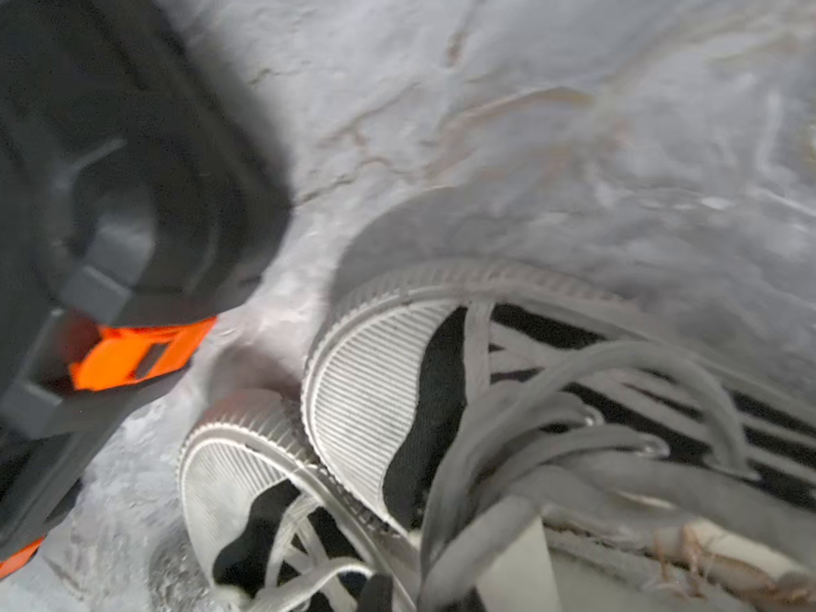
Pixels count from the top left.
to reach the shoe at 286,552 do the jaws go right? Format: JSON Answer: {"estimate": false}
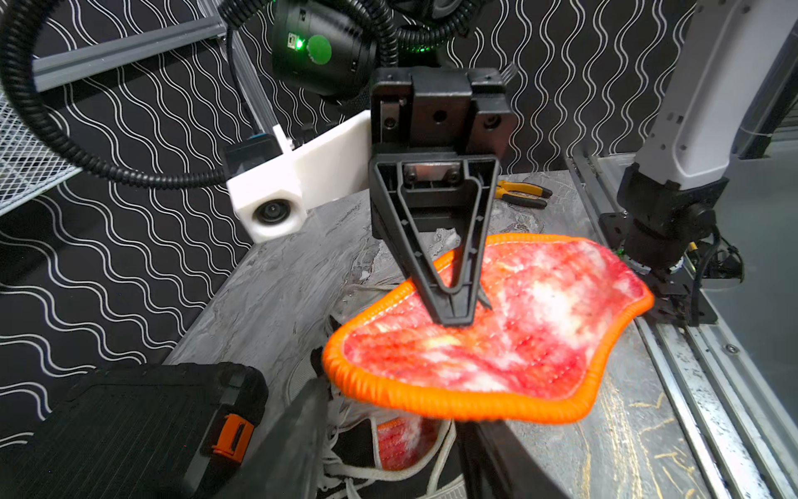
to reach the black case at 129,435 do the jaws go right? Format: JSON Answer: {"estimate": false}
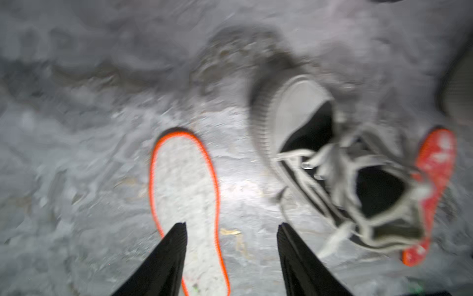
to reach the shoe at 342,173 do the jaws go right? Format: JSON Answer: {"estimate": true}
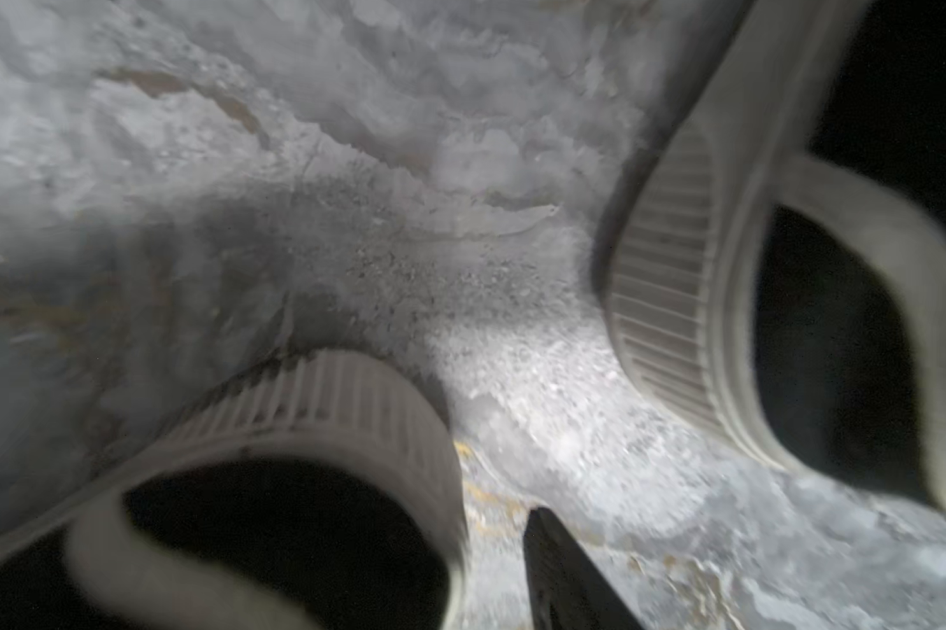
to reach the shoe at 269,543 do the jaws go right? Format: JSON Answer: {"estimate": false}
